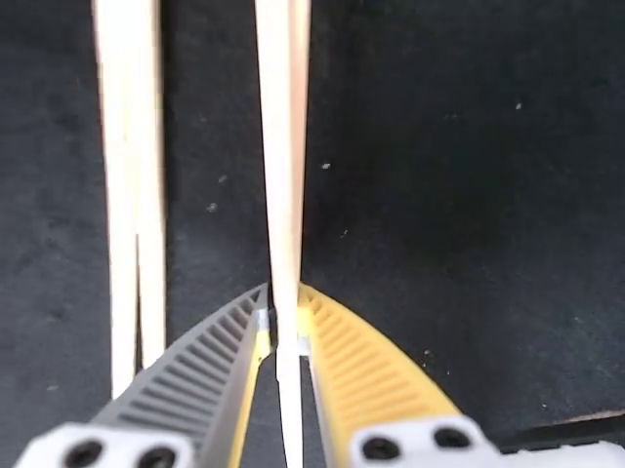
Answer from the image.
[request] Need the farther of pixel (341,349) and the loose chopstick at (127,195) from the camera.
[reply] the loose chopstick at (127,195)
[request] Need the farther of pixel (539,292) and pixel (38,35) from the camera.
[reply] pixel (539,292)
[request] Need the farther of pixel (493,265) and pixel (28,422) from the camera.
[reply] pixel (28,422)
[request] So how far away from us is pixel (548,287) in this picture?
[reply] 13.6 centimetres
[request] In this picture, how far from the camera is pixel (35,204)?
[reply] 12.3 centimetres
